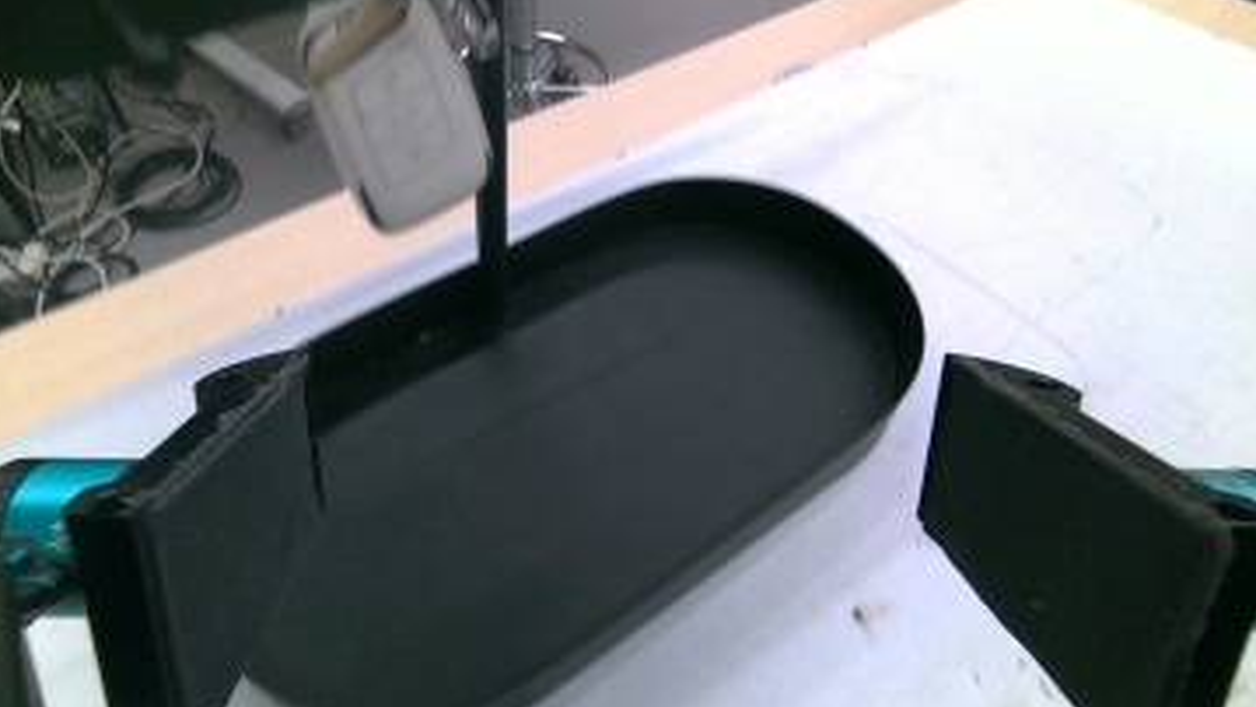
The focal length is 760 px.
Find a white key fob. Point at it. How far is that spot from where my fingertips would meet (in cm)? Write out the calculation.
Where the fingertips would meet: pixel (610, 404), depth ≈ 11.4 cm
White key fob: pixel (400, 117), depth ≈ 19.5 cm
Forward = object depth − fingertip depth = 19.5 − 11.4 = 8.1 cm
Right of the fingertips ≈ -4.7 cm
Down from the fingertips ≈ -6.8 cm
Distance = √(forward² + right² + down²) = √(8.1² + (-4.7)² + (-6.8)²) = 11.6 cm
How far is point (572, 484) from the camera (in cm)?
28.9
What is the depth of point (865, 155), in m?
0.414
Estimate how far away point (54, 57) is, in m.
0.153
